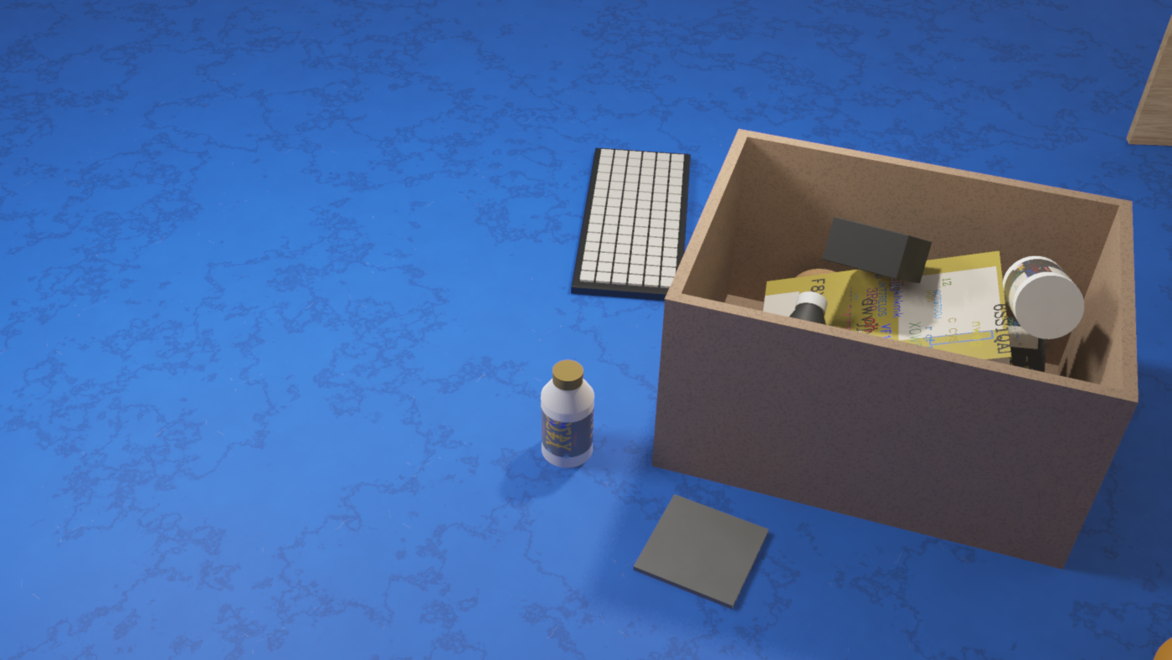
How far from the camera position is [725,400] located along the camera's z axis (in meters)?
1.119

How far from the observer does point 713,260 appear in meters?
1.227

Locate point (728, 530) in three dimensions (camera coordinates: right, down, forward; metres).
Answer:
(0.136, 0.191, 1.141)

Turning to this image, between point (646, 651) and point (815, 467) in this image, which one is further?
point (815, 467)

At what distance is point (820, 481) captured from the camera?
1147mm

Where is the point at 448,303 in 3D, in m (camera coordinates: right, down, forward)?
(-0.161, -0.031, 1.395)

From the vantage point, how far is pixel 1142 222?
153.9cm

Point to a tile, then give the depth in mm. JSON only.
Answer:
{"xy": [701, 551], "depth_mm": 1122}

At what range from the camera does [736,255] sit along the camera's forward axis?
4.497 ft

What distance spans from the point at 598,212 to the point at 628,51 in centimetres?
45.3

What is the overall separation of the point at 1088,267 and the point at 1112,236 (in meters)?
0.063

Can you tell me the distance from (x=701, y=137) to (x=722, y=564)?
0.744 meters

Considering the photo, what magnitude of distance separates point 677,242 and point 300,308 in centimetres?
45.9

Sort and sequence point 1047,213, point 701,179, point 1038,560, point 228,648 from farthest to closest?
point 701,179 → point 1047,213 → point 1038,560 → point 228,648

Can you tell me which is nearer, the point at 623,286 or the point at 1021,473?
the point at 1021,473

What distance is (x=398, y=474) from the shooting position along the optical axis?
119.5 centimetres

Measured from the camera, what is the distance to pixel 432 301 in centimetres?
139.7

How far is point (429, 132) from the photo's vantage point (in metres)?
1.671

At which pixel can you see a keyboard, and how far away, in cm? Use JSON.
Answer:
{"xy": [633, 224], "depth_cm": 149.3}
